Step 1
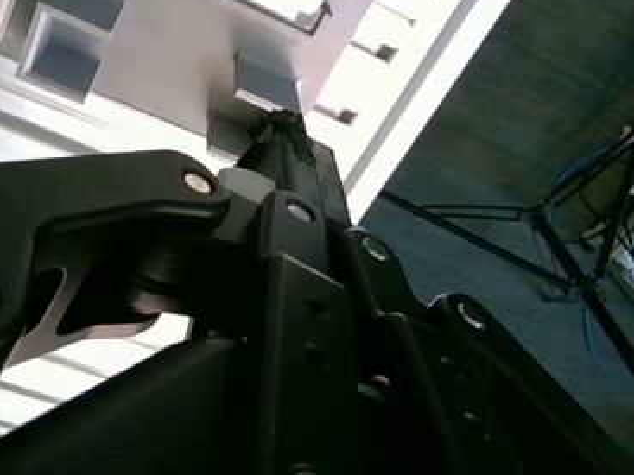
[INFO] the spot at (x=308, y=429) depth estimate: 7.5 cm
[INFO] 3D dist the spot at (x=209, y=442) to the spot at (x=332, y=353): 2.1 cm
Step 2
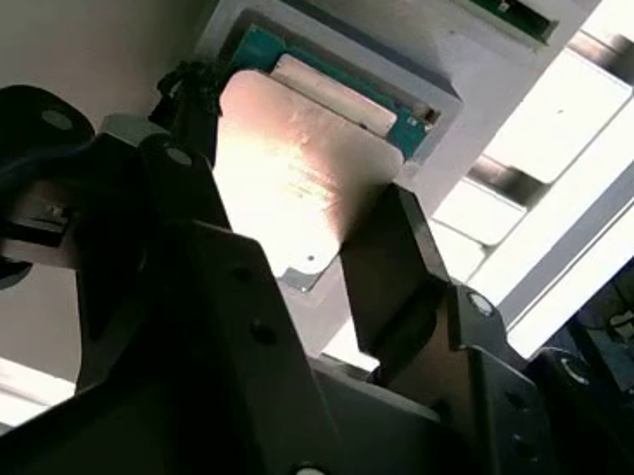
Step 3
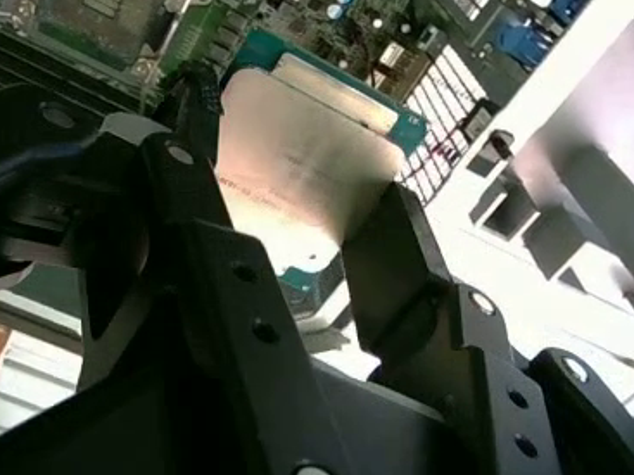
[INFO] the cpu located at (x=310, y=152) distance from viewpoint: 15.1 cm
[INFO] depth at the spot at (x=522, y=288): 52.2 cm
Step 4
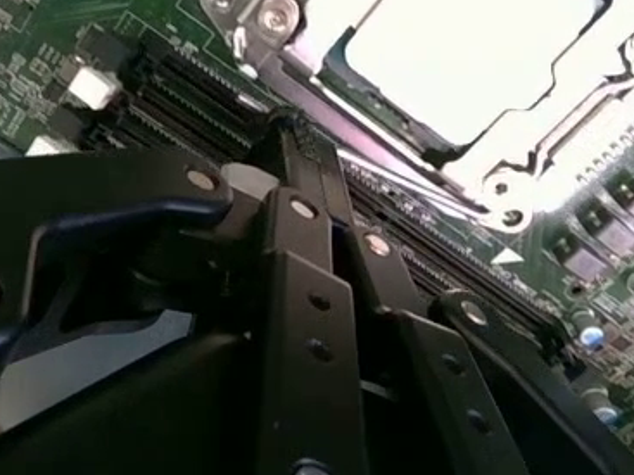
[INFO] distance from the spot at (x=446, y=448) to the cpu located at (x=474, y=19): 10.2 cm
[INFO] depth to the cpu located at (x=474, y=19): 15.2 cm
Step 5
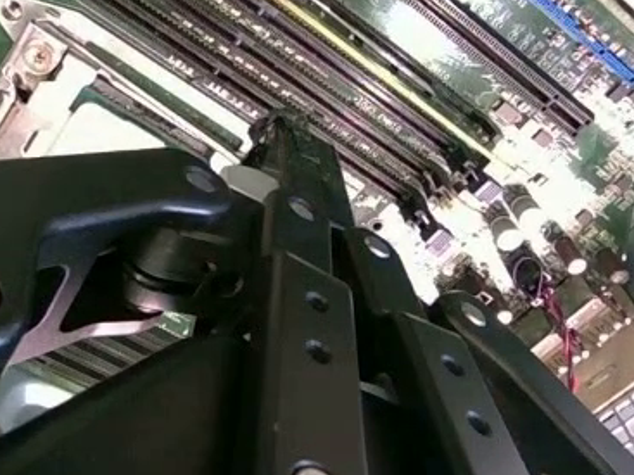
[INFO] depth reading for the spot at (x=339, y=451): 7.3 cm
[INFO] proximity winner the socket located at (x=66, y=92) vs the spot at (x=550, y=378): the spot at (x=550, y=378)
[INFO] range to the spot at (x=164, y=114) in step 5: 19.1 cm
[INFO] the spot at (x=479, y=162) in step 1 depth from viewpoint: 139.4 cm
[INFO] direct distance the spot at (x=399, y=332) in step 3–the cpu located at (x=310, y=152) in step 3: 4.4 cm
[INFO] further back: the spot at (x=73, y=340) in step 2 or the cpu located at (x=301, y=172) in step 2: the spot at (x=73, y=340) in step 2
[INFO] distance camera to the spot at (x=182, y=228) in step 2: 9.4 cm
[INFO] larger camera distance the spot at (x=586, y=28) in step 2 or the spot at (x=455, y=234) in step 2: the spot at (x=455, y=234) in step 2
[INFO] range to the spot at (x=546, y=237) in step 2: 19.9 cm
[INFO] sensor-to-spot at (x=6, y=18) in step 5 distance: 17.4 cm
